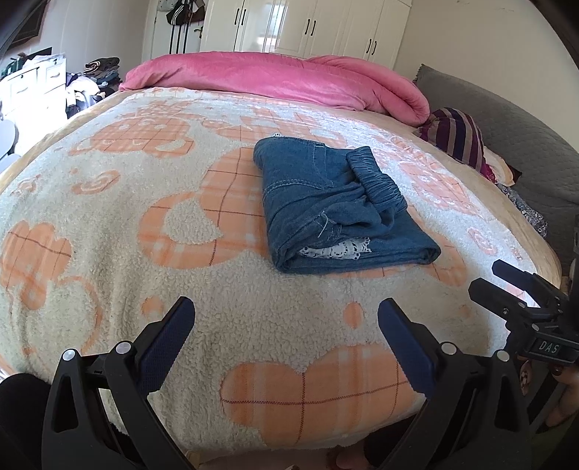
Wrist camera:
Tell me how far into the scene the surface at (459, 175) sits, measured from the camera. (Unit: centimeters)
60.3 centimetres.
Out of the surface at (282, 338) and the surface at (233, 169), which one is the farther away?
The surface at (233, 169).
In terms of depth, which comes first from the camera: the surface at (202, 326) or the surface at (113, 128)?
The surface at (202, 326).
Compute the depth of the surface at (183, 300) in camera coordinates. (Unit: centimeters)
9.6 centimetres.
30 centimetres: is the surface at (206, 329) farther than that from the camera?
No.
